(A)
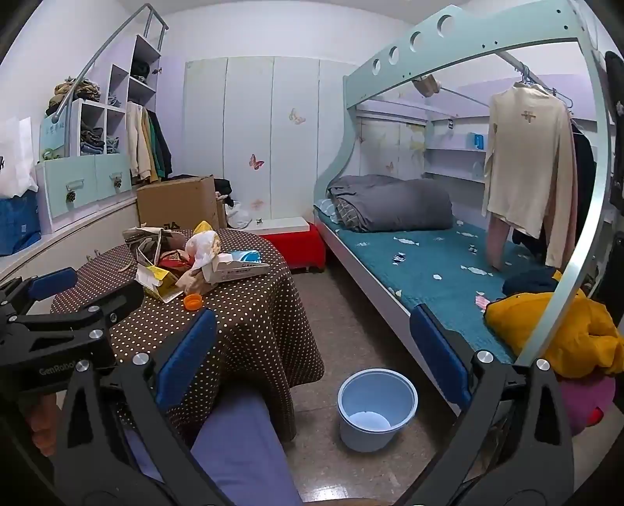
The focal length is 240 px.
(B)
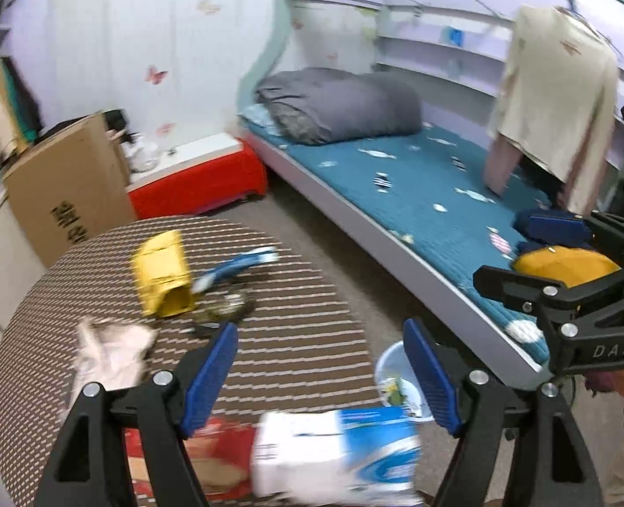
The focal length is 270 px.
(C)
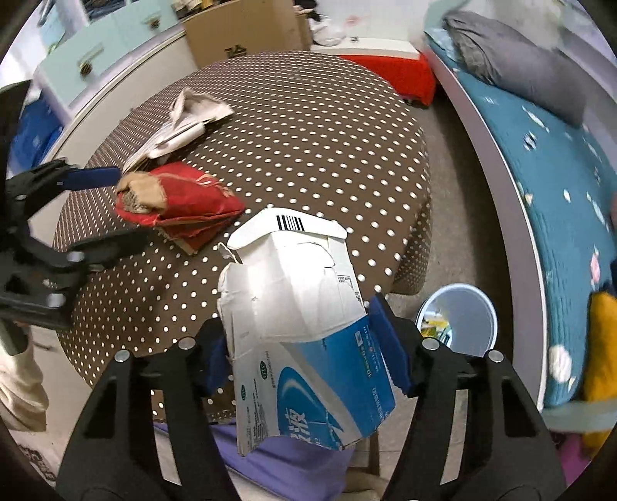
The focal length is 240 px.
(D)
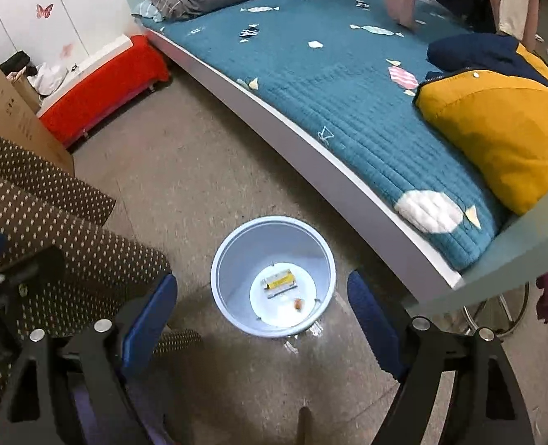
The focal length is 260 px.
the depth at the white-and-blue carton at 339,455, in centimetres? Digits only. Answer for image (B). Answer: 14.5
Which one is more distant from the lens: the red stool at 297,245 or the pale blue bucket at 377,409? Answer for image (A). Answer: red stool
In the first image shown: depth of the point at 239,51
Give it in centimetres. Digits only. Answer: 151.3
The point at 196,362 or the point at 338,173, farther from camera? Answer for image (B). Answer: point at 338,173
